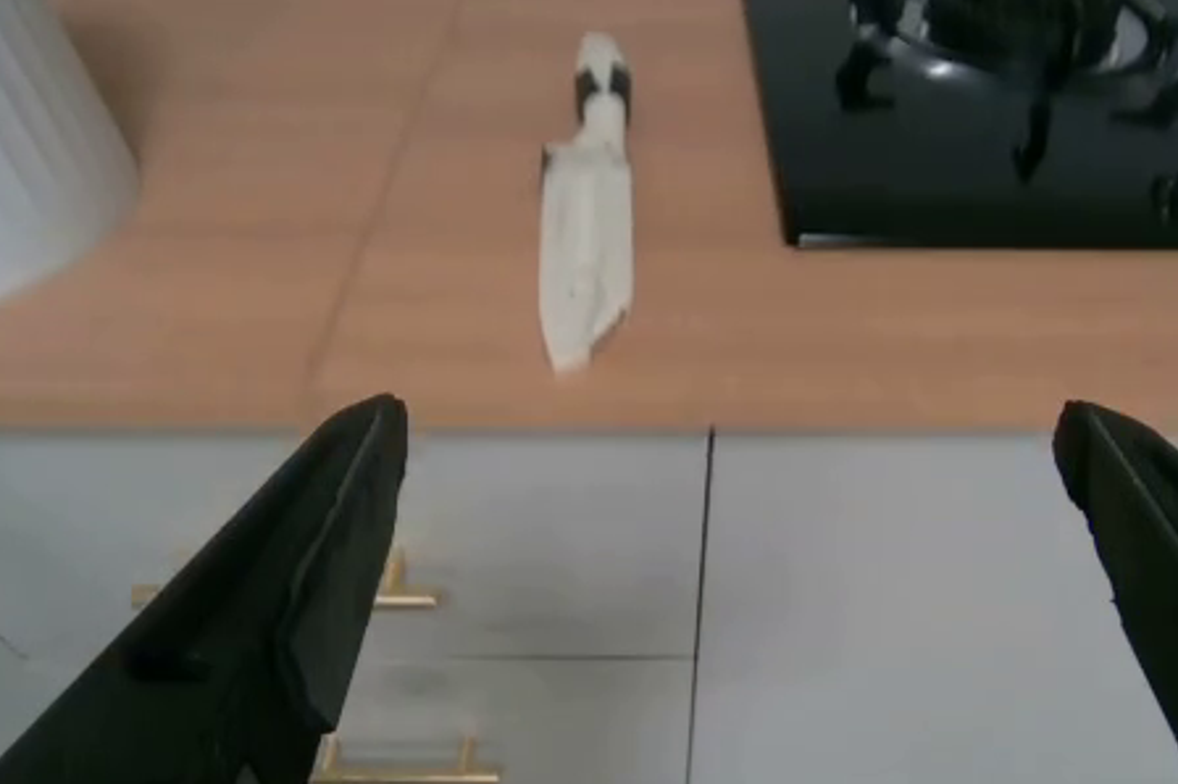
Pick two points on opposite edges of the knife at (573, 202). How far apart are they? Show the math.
Actual span: about 4.3 cm
Opposite edges: (540, 202), (632, 202)
Apparent span = 632 - 540 = 92 px
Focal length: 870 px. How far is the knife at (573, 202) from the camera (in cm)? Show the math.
Depth = focal length * actual span / apparent span = 870 * 4.3 / 92 = 40.7 cm
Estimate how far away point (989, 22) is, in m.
0.53
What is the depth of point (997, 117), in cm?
47.3
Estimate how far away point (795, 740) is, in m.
0.67
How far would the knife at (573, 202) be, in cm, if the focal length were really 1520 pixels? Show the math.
Depth = focal length * actual span / apparent span = 1520 * 4.3 / 92 = 71.0 cm
